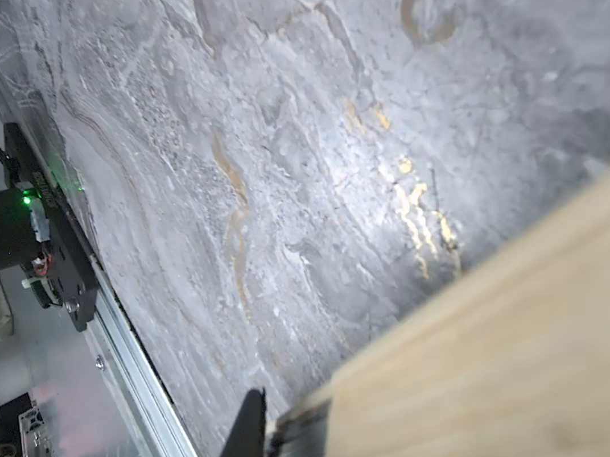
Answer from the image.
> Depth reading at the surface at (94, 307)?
31.7 centimeters
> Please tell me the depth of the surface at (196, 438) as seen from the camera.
23.9 centimeters
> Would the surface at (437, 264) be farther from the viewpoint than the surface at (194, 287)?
no
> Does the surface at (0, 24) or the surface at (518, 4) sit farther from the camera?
the surface at (0, 24)
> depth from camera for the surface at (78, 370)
38.8 centimeters
